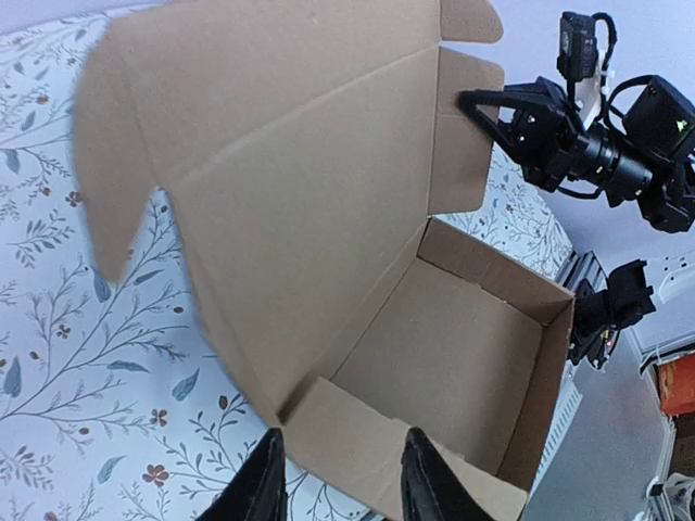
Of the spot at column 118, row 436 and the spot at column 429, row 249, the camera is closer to the spot at column 118, row 436.
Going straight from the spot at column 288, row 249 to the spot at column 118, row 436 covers 20.2 cm.
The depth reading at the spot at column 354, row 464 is 21.3 cm.
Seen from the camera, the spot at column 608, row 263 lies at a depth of 65.8 cm.
